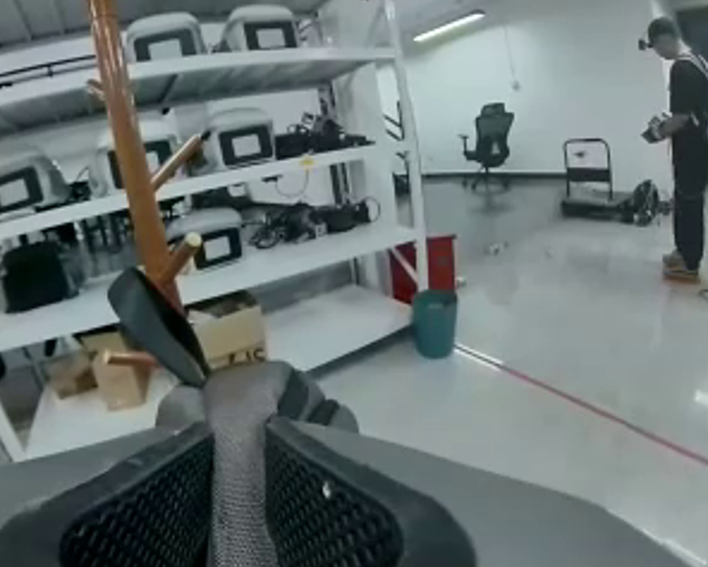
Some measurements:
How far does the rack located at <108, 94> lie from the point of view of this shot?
Depth: 0.28 metres.
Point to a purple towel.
There isn't a purple towel in this view.
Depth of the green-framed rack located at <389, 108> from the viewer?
I can't find the green-framed rack in this picture.
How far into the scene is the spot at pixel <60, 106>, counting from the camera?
The depth is 0.94 metres.
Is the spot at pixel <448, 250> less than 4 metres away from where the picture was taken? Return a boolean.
True
